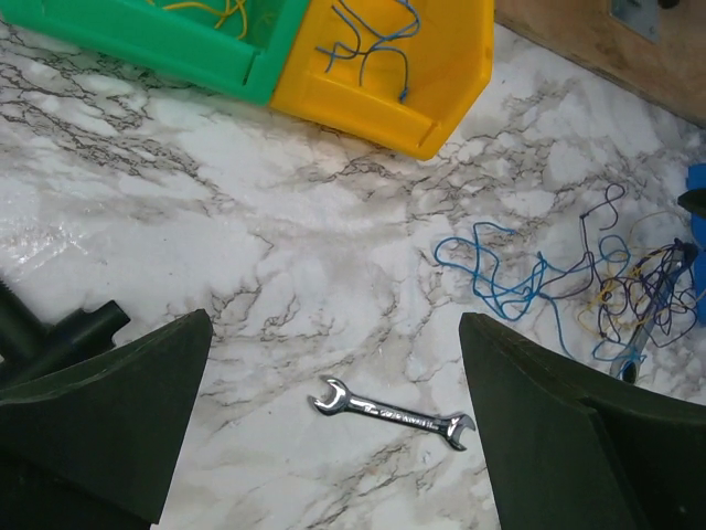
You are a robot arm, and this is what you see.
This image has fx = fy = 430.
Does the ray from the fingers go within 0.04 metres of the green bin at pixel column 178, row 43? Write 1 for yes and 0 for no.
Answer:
0
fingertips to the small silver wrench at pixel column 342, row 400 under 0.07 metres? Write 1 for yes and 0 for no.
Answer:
0
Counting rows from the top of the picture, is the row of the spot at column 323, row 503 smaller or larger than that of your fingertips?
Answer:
larger
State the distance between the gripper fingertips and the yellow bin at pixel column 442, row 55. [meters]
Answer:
0.23 metres
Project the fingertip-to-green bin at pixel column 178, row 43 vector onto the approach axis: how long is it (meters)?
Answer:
0.14 metres
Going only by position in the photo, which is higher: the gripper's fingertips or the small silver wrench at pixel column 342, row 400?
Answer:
the gripper's fingertips
